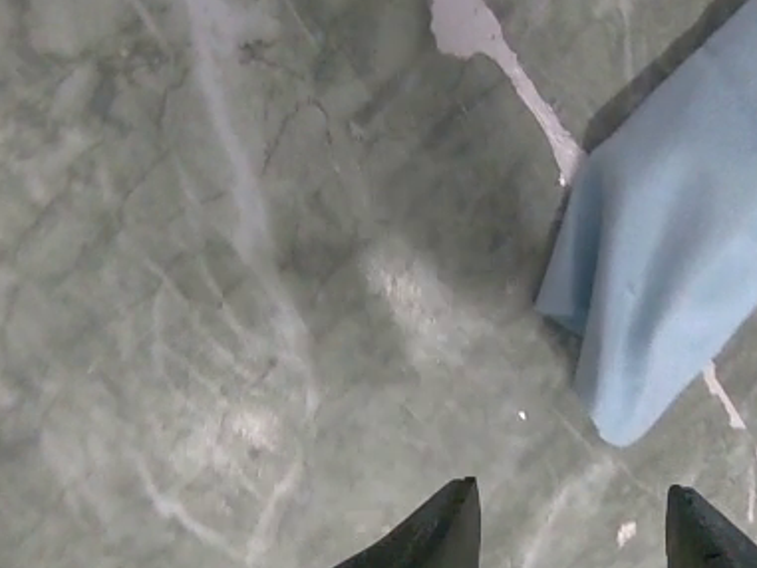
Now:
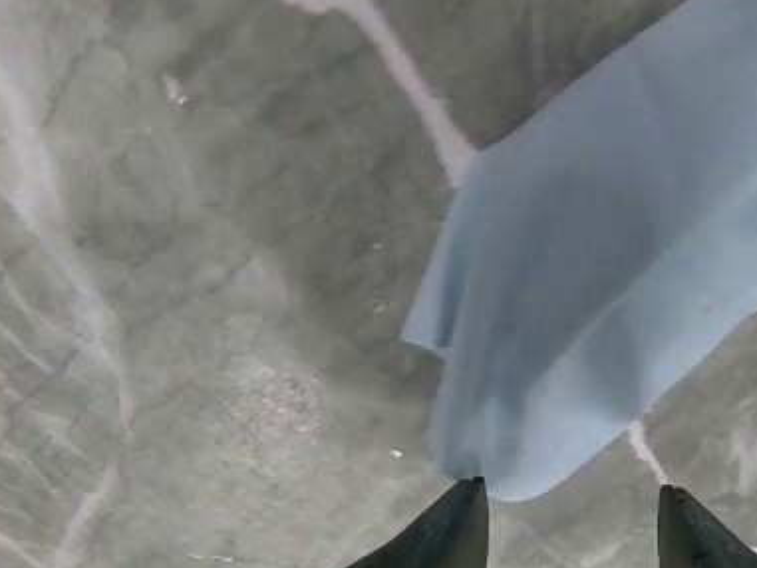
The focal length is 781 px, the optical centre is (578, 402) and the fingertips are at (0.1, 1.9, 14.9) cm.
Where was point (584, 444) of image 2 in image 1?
[671, 386]
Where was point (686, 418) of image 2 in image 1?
[747, 353]
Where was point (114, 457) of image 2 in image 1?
[300, 449]
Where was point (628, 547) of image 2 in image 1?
[705, 473]
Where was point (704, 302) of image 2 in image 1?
out of view
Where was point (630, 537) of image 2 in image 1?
[706, 464]
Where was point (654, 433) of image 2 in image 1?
[723, 370]
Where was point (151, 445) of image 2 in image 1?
[330, 434]
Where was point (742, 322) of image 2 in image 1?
out of view
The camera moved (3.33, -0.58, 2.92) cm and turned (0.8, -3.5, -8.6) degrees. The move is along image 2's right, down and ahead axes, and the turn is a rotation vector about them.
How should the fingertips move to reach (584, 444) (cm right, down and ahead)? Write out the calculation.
Same point in image 1: (671, 386)
Lens distortion: small
Corrected for the turn = (671, 386) rotated by (-0.8, 3.5, 8.6) degrees = (720, 415)
Disparity in x = 720 - 584 = 136 px
Pixels from centre = 720 - 578 = 142 px
Depth = (focal length * move right - pixels from centre * move ahead) / disparity = (781 * 3.33 - 142 * 2.92) / 136 = (2600.73 - 414.64) / 136 = 2186.09 / 136 = 16.1 cm
Right of the camera = (x - centre x) * depth / focal length = (584 - 578) * 16.1 / 781 = 0.1 cm
Down from the camera = (y - centre y) * depth / focal length = (444 - 402) * 16.1 / 781 = 0.9 cm
From the fingertips = (right, down, depth) - fingertips = (0.1, 0.9, 16.1) - (0.1, 1.9, 14.9) = (0.0, -1.0, 1.2) cm
Between the fingers? maybe
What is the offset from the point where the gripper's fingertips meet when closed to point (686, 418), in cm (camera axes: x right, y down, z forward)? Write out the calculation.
Same point in image 1: (747, 353)
Lens distortion: small
Corrected for the turn = (747, 353) rotated by (-0.8, 3.5, 8.6) degrees = (802, 393)
Disparity in x = 802 - 686 = 116 px
Pixels from centre = 802 - 578 = 224 px
Depth = (focal length * move right - pixels from centre * move ahead) / disparity = (781 * 3.33 - 224 * 2.92) / 116 = (2600.73 - 654.08) / 116 = 1946.65 / 116 = 16.8 cm
Right of the camera = (x - centre x) * depth / focal length = (686 - 578) * 16.8 / 781 = 2.3 cm
Down from the camera = (y - centre y) * depth / focal length = (418 - 402) * 16.8 / 781 = 0.3 cm
From the fingertips = (right, down, depth) - fingertips = (2.3, 0.3, 16.8) - (0.1, 1.9, 14.9) = (2.2, -1.6, 1.9) cm
Between the fingers? no
